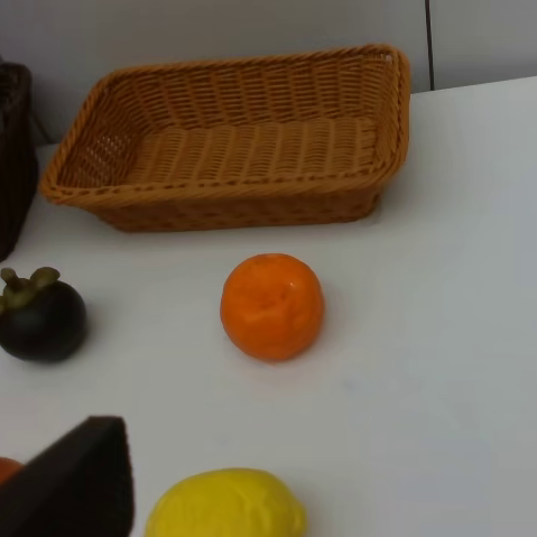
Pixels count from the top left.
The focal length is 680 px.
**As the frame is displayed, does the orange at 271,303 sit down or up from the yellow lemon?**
up

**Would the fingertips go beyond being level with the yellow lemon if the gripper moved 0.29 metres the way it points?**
Yes.

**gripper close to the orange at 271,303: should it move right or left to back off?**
right

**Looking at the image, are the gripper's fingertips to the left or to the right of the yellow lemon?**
right

